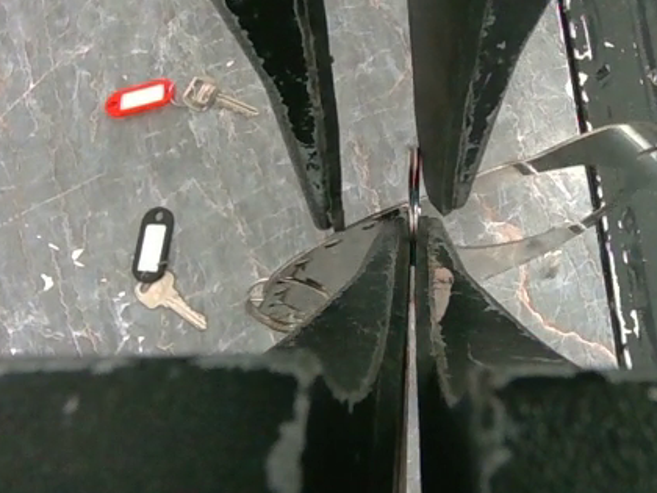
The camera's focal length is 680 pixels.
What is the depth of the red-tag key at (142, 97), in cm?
48.6
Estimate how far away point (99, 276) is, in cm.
43.0
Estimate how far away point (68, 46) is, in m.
0.475
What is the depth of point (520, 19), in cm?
9.2
